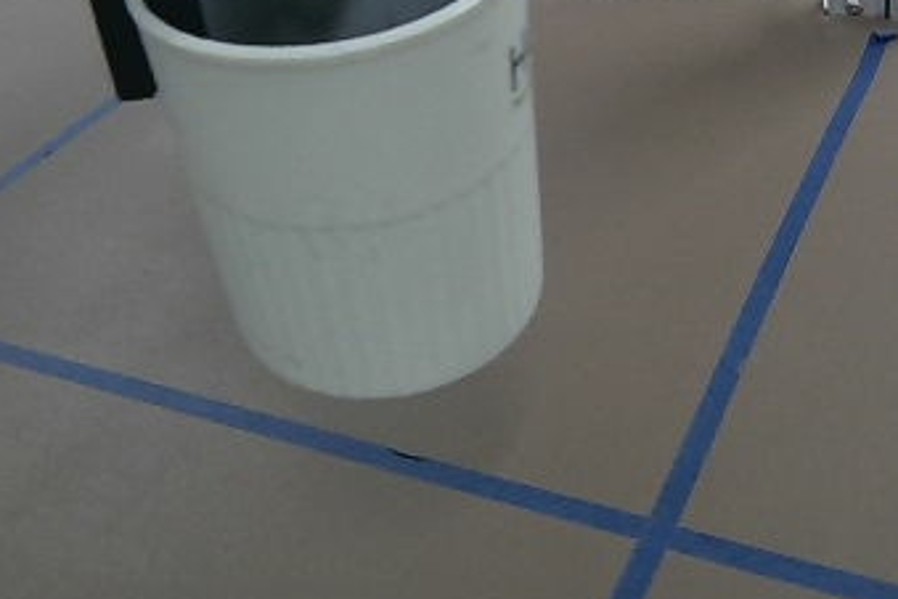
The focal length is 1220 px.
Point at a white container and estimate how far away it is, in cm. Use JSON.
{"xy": [348, 96], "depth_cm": 27.1}
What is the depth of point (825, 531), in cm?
38.2
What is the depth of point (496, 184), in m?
0.306
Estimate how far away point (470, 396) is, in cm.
45.4
